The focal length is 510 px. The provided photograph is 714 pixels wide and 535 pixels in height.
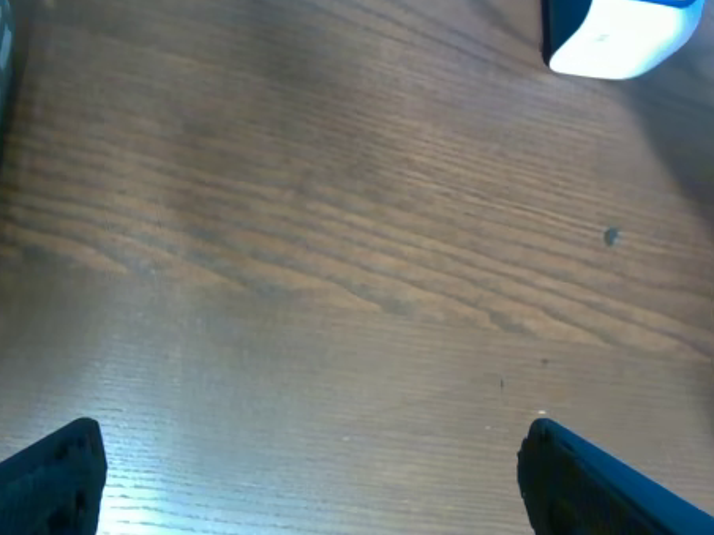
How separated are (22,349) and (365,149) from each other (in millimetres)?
244

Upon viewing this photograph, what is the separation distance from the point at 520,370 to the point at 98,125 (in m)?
0.32

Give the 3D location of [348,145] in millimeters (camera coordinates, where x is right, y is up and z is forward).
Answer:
(-7, 82, 346)

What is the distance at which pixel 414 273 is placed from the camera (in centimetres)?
35.3

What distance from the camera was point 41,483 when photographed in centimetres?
7.2

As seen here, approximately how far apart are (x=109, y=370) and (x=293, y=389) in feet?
0.36

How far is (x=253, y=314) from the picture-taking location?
31.6 centimetres

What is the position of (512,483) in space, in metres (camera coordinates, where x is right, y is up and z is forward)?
(0.106, -0.149, 0.362)

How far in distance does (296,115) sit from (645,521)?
310 mm

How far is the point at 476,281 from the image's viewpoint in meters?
0.37

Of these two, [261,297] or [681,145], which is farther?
[681,145]

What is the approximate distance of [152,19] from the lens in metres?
0.31

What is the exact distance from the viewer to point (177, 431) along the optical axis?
295 millimetres

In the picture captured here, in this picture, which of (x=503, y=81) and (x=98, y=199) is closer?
(x=98, y=199)

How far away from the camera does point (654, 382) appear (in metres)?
0.41

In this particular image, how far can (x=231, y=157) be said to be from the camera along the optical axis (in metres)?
0.32

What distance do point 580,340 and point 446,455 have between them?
133 millimetres

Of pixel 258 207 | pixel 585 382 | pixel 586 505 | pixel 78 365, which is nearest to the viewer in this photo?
pixel 586 505

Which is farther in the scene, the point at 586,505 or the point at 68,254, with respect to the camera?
the point at 68,254

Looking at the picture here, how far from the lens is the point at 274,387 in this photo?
1.036 feet

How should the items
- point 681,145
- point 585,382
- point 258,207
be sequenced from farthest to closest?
point 681,145, point 585,382, point 258,207

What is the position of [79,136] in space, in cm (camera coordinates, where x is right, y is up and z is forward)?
(-16.6, 7.9, 29.2)

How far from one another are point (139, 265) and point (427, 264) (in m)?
0.19
